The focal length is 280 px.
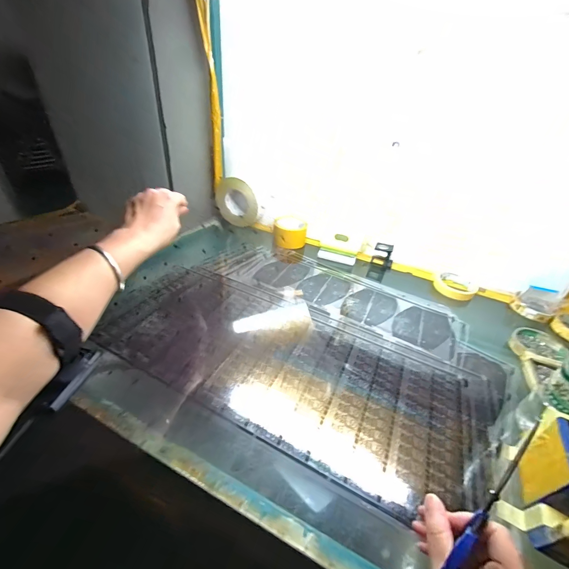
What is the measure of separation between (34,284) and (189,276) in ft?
1.17

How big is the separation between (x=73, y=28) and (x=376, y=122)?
42.63 inches

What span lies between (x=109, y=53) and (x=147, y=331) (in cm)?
123.3

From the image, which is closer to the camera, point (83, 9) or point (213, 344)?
point (213, 344)

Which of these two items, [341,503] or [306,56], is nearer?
[341,503]

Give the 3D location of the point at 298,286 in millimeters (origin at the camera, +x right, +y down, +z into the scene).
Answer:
(33, 4, 626)

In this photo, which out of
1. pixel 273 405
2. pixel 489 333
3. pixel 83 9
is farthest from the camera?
pixel 83 9

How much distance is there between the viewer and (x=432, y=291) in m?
0.71

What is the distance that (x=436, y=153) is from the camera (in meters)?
0.75

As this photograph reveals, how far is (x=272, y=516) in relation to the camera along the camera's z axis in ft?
0.96

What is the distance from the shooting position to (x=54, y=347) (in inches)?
9.39

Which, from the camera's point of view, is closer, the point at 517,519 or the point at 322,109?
the point at 517,519

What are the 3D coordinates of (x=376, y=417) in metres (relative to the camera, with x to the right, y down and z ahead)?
(0.128, 0.186, 0.386)

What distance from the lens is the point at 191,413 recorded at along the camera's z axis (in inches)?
14.60

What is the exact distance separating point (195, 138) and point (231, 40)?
337 millimetres

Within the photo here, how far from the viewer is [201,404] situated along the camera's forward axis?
38.2 centimetres

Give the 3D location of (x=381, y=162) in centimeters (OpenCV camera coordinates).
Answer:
(28.6, -36.2, 81.8)

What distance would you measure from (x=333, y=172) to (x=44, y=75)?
1.18 metres

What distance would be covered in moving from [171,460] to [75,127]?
159.5 cm

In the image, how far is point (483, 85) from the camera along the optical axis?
0.67m

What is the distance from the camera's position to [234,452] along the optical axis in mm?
336

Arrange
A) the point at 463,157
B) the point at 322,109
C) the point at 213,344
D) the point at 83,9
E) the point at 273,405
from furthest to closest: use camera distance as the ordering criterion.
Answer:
the point at 83,9, the point at 322,109, the point at 463,157, the point at 213,344, the point at 273,405

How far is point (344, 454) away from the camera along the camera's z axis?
34.2cm
